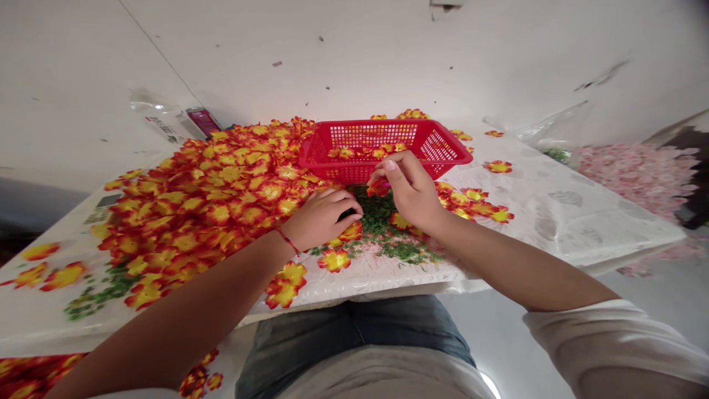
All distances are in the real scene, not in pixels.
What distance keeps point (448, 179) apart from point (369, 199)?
227mm

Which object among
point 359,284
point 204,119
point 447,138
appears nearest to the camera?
point 359,284

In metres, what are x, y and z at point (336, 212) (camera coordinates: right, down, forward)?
(-0.024, 0.031, 0.283)

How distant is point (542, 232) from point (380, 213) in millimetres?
307

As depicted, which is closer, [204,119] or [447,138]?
[447,138]

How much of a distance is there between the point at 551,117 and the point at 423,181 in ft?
3.517

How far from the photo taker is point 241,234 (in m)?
0.286

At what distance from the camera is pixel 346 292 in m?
0.263

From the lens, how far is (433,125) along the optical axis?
45.3 centimetres

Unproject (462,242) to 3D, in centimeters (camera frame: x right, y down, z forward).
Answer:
(15.0, 8.0, 23.4)

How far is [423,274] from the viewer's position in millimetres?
273

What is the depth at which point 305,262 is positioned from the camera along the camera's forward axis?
0.944 ft

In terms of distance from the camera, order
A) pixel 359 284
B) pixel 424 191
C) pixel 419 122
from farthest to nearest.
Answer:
pixel 419 122
pixel 359 284
pixel 424 191

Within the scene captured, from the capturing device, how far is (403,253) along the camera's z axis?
293 millimetres

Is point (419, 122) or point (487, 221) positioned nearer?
point (487, 221)

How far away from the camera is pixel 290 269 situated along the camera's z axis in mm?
278

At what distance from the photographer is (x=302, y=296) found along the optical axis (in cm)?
25.5

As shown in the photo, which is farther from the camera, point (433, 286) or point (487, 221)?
point (433, 286)

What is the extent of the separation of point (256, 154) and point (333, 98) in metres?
0.418

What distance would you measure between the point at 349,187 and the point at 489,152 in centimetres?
45.0

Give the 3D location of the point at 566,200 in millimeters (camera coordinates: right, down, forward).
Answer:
(478, 5, 387)

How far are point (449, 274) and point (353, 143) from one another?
0.526m

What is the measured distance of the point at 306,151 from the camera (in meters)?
0.374
